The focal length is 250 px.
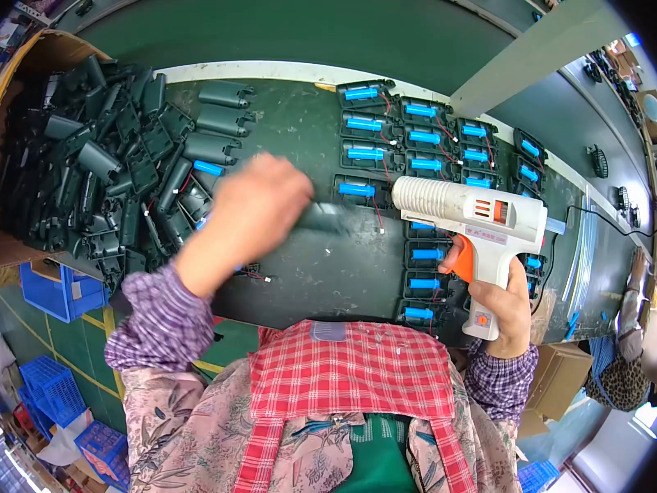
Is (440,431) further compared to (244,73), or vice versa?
(244,73)

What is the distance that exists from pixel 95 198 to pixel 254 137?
12.00 inches

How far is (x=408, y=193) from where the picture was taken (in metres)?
0.261

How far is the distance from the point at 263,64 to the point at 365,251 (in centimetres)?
36.1

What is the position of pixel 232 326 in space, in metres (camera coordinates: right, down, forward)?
(-0.444, 0.372, 1.076)

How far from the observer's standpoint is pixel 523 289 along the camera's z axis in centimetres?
21.1

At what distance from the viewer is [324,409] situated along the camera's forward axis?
19.2 centimetres

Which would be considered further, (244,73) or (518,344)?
(244,73)

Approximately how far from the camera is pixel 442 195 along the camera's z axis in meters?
0.232

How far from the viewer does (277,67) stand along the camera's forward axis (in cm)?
34.1

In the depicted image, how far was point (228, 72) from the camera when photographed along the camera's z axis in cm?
33.7

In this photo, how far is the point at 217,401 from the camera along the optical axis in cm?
18.8

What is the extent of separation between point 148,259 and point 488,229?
46.2cm

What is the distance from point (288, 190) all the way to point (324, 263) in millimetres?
160

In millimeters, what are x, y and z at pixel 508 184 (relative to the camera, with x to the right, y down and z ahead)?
(336, -116, 372)

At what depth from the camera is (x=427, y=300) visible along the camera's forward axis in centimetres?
37.8

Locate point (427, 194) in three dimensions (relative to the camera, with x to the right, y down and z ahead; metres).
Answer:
(0.102, -0.053, 0.244)

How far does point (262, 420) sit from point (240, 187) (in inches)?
8.63

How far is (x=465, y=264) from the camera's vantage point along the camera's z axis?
248 millimetres

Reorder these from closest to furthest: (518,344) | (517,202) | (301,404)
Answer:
(517,202), (301,404), (518,344)

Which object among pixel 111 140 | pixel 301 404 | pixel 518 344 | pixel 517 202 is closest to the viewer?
pixel 517 202

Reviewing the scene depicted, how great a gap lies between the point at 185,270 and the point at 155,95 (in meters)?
0.359

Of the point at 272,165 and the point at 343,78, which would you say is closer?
the point at 272,165
